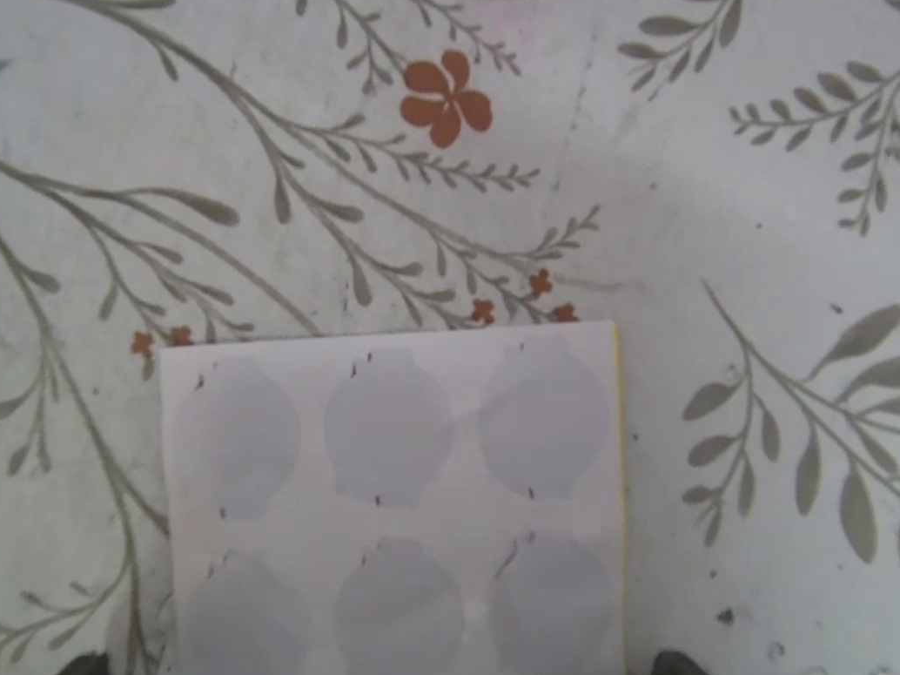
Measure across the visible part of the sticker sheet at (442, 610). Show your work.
True size ≈ 7.3 cm
Edge pixels: (175, 625), (624, 600)
Size in pixels = √((624 - 175)² + (625 - 600)²) = 450 px
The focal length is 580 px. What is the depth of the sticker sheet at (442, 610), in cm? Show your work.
Distance = focal length × true size / size in pixels = 580 × 7.3 / 450 = 9.4 cm
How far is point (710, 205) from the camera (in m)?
0.09
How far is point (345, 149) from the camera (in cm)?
9.4
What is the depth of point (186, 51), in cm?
9.4
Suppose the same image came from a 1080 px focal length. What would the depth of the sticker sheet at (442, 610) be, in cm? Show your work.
Distance = focal length × true size / size in pixels = 1080 × 7.3 / 450 = 17.5 cm
